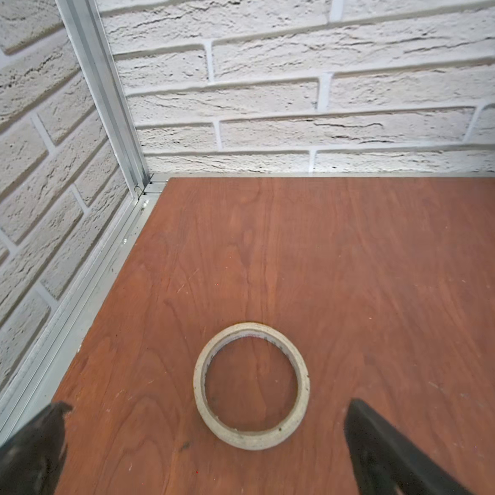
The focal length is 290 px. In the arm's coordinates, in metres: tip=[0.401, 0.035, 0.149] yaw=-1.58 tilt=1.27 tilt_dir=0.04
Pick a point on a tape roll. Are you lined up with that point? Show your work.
Tape roll: at (250, 441)
Where the gripper would land if it went straight down: (242, 489)
Gap right in the image ~ 0.009 m
Gap up in the image ~ 0.025 m
Image right, in the arm's axes = (cos(yaw), sin(yaw)) = (cos(-1.58), sin(-1.58)) = (-0.009, -1.000)
Image up, in the arm's axes = (-sin(yaw), cos(yaw)) = (1.000, -0.009)
Move = gap right * image right + gap up * image up = 0.009 * (-0.009, -1.000) + 0.025 * (1.000, -0.009) = (0.025, -0.009) m
Goal = tip + move = (0.401, 0.035) + (0.025, -0.009) = (0.426, 0.026) m
Length of the move = sqrt(0.025**2 + (-0.009)**2) = 0.027 m
Lined up (within 0.02 m)? 0.027 >= 0.02, so no
